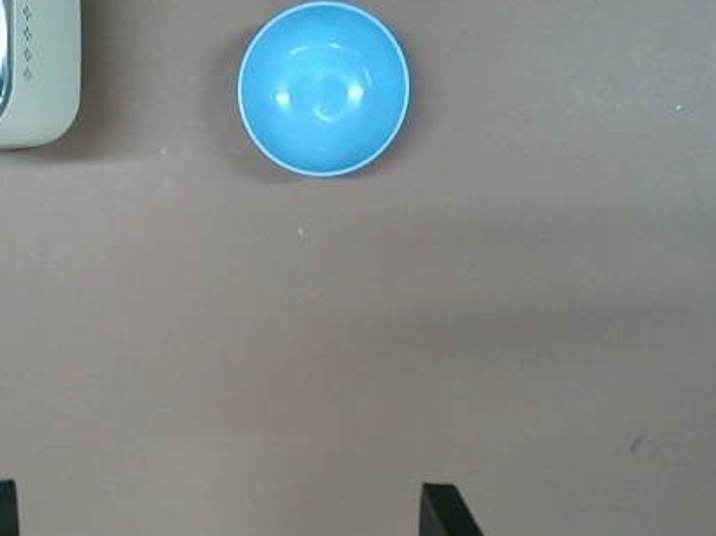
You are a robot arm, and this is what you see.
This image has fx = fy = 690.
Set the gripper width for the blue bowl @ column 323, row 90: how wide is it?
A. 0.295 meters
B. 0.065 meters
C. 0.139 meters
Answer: C. 0.139 meters
